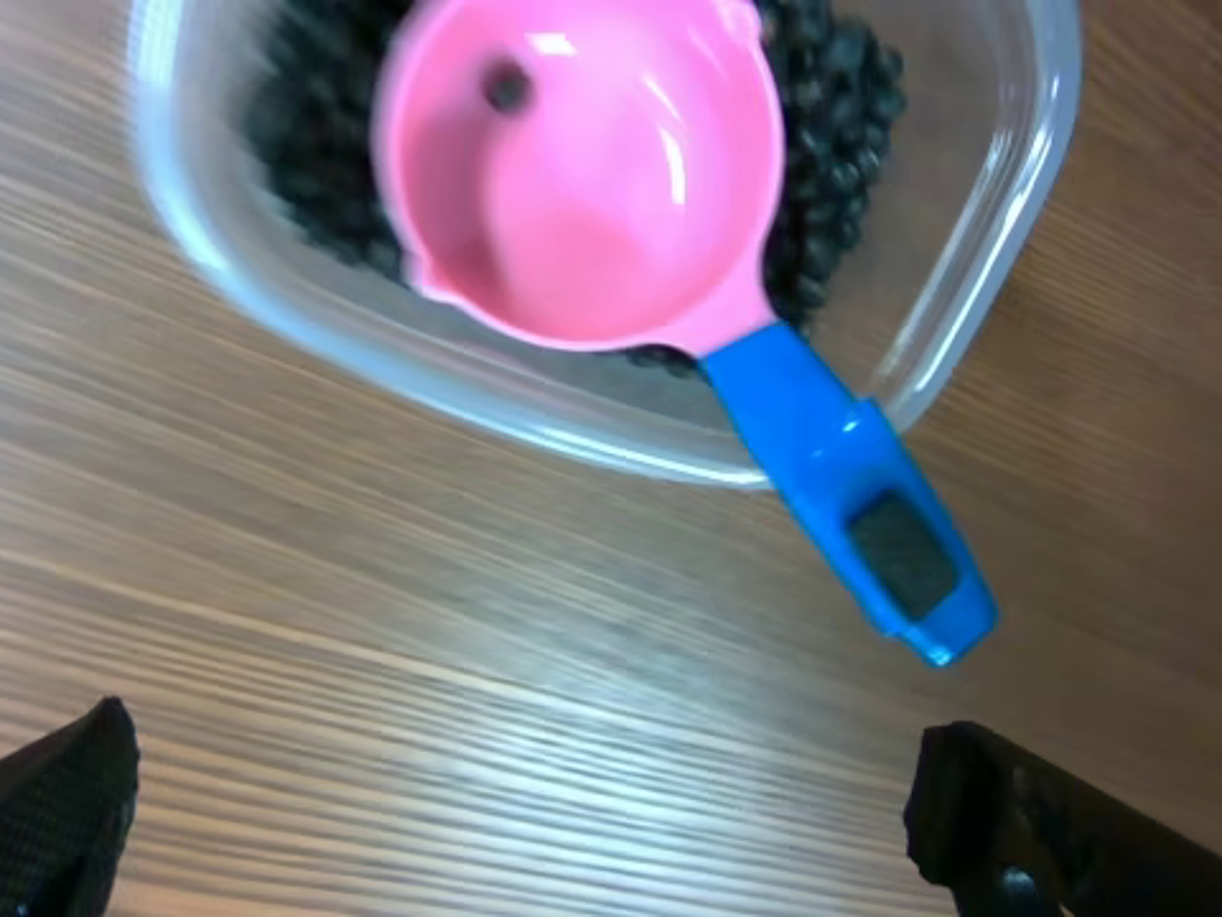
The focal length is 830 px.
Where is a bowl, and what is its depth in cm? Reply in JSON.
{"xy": [609, 411], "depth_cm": 16.4}
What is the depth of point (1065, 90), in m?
0.150
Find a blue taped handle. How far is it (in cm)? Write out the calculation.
Location: (818, 436)
Endpoints: (805, 526), (908, 456)
Apparent size = √((908 - 805)² + (526 - 456)²) = 125 px
Physical size ≈ 2.4 cm
Distance from the camera = focal length · physical size / apparent size = 830 · 2.4 / 125 = 15.9 cm
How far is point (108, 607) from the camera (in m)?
0.233
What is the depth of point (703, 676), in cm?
27.7
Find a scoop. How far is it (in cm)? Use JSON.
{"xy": [576, 143], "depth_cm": 17.4}
